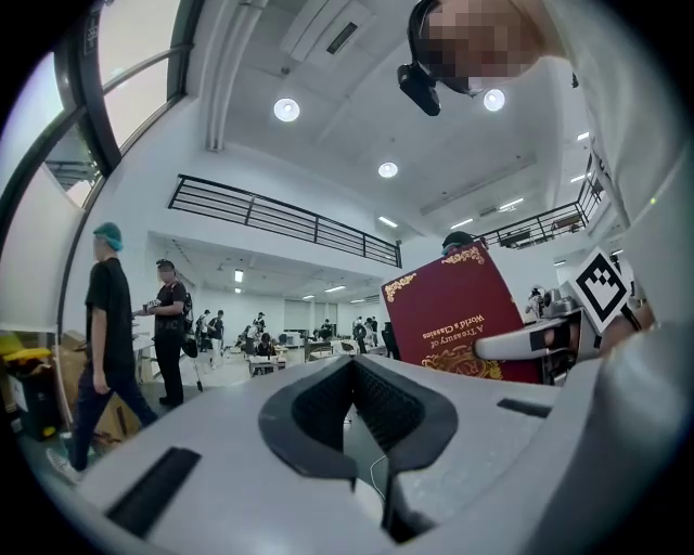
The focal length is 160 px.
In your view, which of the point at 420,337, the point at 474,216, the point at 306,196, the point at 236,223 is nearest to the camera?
the point at 420,337

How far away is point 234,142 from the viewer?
276.5 cm

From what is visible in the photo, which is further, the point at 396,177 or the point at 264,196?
the point at 396,177

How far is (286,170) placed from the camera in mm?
3749

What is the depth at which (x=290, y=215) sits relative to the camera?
136.19 inches

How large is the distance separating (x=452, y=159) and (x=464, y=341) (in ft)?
21.880

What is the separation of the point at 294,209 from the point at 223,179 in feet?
5.685

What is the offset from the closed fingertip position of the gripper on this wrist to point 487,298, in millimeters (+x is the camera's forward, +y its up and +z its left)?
(68, 23, -176)

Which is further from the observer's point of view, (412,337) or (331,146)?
(331,146)

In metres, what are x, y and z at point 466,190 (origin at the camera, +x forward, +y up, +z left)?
(5.469, 3.543, -4.907)

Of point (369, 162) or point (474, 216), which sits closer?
point (369, 162)

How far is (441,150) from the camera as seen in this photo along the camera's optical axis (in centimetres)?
404.4

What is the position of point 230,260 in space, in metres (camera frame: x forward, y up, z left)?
(3.661, 0.380, 3.014)

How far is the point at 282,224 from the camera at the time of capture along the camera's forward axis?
11.090 feet

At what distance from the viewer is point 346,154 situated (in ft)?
14.484

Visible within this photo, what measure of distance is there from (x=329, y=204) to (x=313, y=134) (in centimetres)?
211.2

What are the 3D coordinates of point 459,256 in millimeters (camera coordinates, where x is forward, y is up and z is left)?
(210, 28, -160)

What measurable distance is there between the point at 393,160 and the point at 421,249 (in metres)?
3.066

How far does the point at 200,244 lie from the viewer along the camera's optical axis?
2.319 meters

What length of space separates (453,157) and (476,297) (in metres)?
6.592

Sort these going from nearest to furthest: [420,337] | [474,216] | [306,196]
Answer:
[420,337] < [306,196] < [474,216]

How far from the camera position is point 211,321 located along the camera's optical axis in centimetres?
399.6

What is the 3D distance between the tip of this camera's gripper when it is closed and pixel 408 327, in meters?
0.149

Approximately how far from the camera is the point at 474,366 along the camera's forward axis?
0.167 metres

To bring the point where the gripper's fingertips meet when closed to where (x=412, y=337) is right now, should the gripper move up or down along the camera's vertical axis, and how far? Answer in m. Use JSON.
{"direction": "down", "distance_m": 0.039}

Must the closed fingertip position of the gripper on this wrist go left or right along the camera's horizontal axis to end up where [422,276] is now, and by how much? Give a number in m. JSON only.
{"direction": "right", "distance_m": 0.103}

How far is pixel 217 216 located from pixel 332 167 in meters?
3.483
